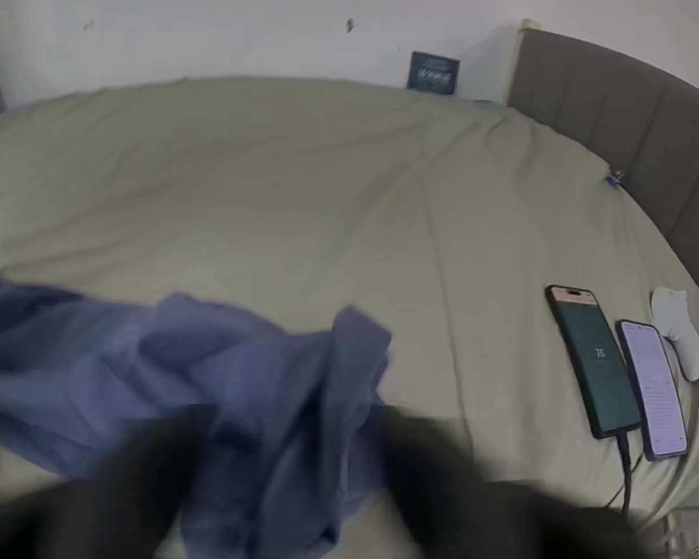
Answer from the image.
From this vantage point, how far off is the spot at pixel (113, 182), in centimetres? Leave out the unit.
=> 33.6
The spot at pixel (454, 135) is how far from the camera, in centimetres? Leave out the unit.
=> 57.5
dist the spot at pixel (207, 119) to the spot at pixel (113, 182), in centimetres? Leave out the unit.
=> 25.9
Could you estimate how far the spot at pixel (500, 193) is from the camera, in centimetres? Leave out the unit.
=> 42.8
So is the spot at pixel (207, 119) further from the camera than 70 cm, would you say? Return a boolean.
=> false
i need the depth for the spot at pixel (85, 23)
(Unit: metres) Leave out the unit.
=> 0.665
